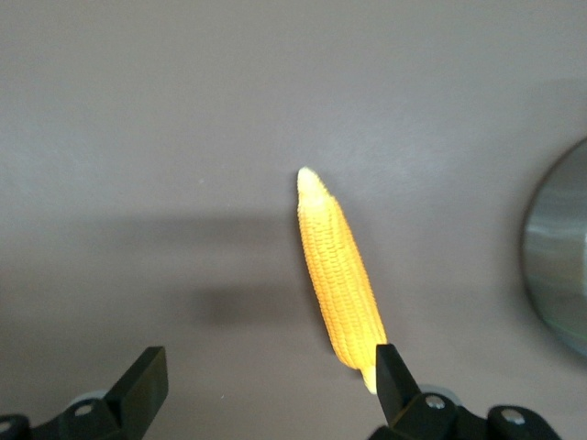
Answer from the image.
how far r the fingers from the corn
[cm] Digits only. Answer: 13.8
